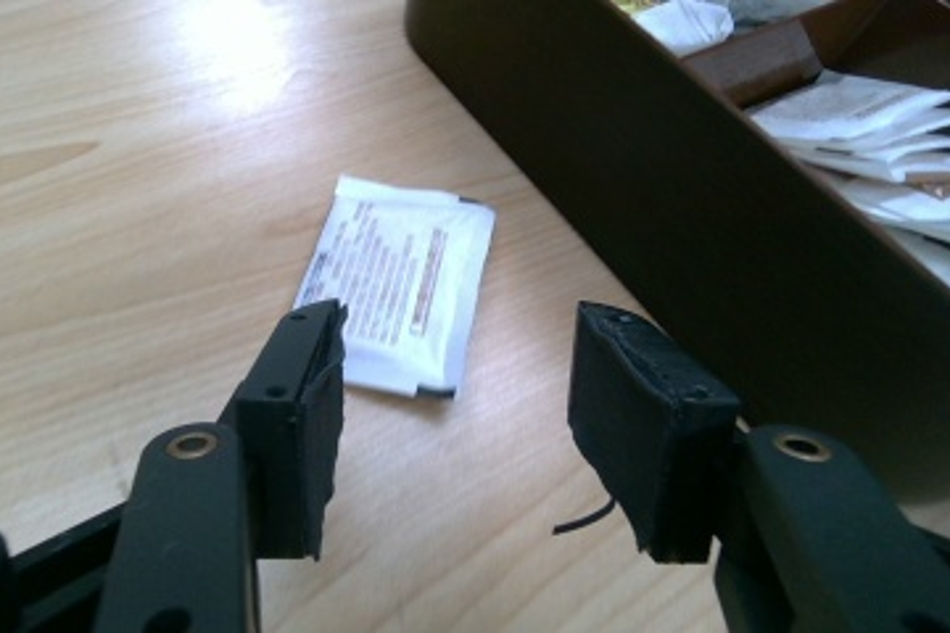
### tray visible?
Yes.

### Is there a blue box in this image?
No.

